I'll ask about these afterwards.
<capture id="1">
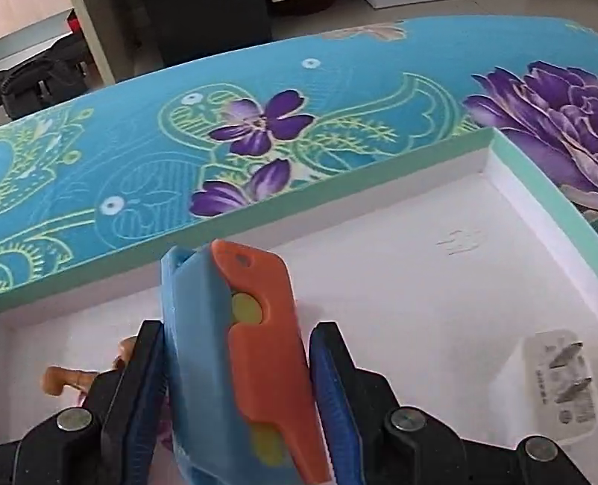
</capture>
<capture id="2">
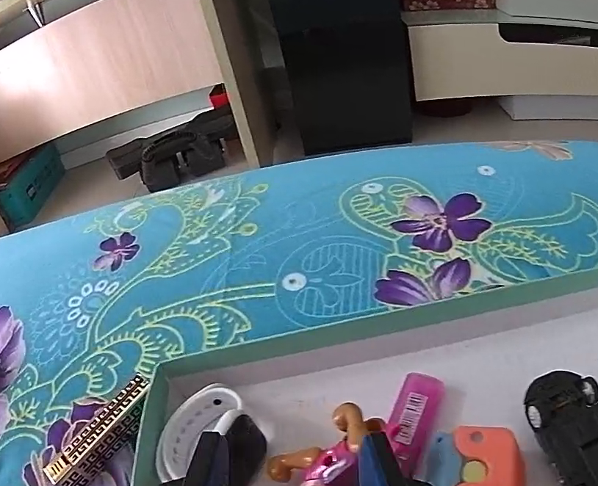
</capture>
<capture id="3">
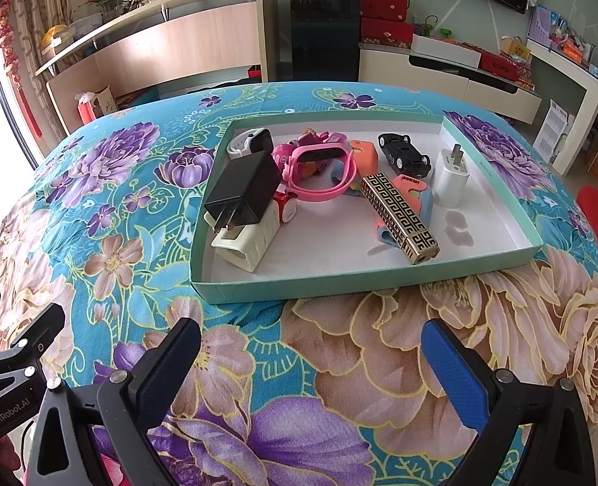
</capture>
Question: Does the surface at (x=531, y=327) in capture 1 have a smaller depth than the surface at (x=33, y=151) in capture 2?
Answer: yep

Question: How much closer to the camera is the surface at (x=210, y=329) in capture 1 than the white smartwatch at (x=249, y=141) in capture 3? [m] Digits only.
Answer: 0.148

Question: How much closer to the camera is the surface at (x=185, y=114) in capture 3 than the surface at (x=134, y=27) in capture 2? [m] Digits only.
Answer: 0.814

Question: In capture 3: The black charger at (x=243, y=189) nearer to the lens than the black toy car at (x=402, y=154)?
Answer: yep

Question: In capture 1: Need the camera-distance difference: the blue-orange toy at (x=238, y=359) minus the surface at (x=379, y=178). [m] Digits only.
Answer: -0.119

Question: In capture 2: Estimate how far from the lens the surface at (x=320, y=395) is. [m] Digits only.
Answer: 0.214

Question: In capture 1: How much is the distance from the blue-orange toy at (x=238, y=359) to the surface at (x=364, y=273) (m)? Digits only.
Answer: 0.118

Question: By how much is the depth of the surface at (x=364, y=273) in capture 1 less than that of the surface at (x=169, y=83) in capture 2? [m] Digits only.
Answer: 1.117

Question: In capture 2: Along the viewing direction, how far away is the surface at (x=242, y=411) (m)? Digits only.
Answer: 0.183

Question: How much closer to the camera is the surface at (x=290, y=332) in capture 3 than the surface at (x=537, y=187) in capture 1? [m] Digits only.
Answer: 0.040

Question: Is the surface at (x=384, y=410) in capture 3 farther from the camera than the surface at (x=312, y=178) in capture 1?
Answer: nope

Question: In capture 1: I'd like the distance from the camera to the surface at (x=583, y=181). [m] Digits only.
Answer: 0.231

